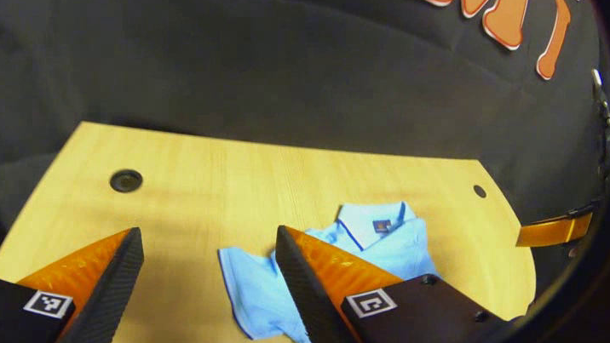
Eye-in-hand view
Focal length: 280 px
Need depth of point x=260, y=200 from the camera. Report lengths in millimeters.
432 millimeters
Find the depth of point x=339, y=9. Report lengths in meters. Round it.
0.33 meters
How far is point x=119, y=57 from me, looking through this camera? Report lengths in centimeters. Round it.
32 centimeters
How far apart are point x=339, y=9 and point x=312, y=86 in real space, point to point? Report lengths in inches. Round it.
6 inches
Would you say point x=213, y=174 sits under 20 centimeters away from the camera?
No
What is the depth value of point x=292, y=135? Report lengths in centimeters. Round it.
53 centimeters
